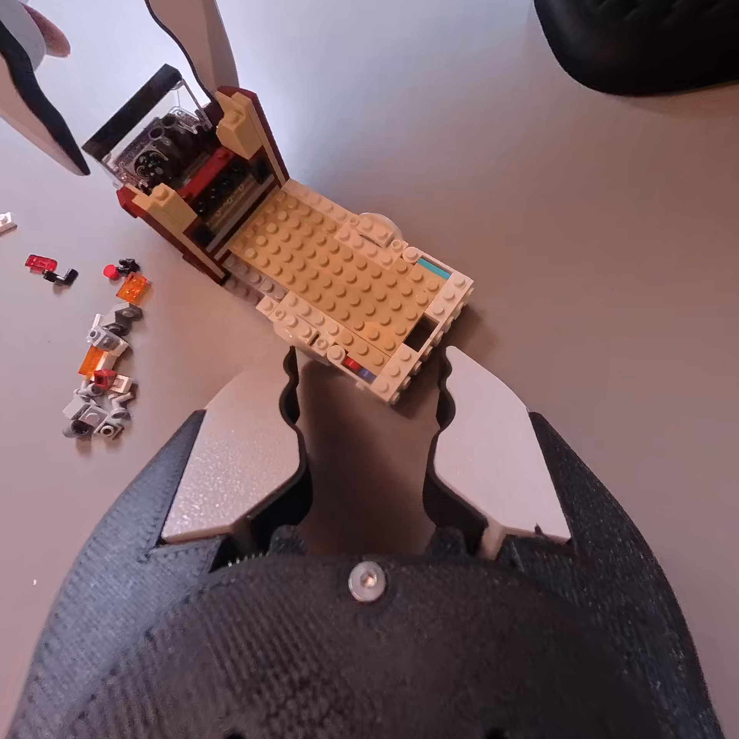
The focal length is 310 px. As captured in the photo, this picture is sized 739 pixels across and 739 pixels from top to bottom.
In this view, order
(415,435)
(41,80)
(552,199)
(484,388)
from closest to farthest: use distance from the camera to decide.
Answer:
1. (484,388)
2. (415,435)
3. (552,199)
4. (41,80)

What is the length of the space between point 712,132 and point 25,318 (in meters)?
0.38

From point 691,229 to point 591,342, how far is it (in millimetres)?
77

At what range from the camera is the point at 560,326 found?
0.14 m

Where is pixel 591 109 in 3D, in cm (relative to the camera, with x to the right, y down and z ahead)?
(12.2, -14.3, 17.1)

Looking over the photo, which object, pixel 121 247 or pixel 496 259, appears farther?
pixel 121 247

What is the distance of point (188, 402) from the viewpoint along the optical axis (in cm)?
15.5

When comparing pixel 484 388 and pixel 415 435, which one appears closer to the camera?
pixel 484 388

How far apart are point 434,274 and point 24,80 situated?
18.3cm

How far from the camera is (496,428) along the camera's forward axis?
85mm

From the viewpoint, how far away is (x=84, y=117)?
0.21m

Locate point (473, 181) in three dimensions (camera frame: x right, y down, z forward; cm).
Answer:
(5.7, -10.2, 16.8)

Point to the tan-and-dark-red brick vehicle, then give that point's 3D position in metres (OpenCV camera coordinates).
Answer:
(331, 275), at (-0.017, -0.042, 0.140)

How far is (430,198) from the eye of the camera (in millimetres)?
169

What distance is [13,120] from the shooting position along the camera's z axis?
129mm

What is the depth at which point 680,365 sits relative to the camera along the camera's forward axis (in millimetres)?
135

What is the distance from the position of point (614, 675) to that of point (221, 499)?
0.07m

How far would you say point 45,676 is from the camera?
4.3cm
